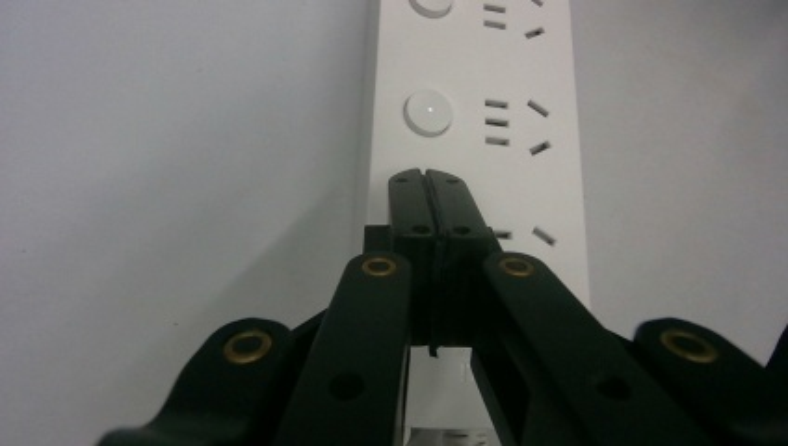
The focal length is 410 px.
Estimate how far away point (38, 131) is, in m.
0.133
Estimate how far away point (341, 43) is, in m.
0.158
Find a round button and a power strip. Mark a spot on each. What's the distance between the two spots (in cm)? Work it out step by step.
Round button: pixel (428, 108), depth ≈ 12.4 cm
Power strip: pixel (471, 112), depth ≈ 12.8 cm
Gap across the image ≈ 1.4 cm
Depth gap = 12.8 - 12.4 = 0.4 cm
Straight-line distance = √(gap across the image² + depth gap²) = √(1.4² + 0.4²) = 1.5 cm
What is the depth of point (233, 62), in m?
0.149
